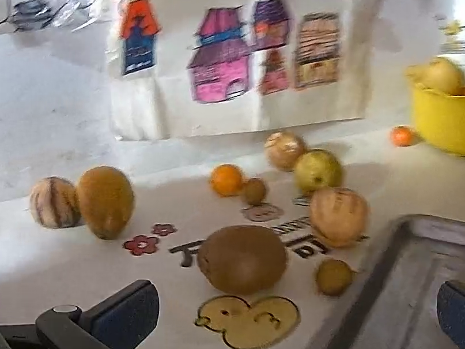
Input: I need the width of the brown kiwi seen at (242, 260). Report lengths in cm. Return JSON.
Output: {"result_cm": 6.4}
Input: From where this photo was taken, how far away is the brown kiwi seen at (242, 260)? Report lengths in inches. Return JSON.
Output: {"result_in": 11.5}
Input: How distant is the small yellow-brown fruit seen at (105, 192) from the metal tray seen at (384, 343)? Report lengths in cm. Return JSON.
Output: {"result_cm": 25.5}
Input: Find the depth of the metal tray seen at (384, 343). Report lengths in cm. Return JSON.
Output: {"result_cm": 27.1}
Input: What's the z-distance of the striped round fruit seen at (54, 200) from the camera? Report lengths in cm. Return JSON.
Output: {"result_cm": 34.5}
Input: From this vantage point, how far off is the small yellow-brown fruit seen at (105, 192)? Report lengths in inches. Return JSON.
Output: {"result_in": 13.6}
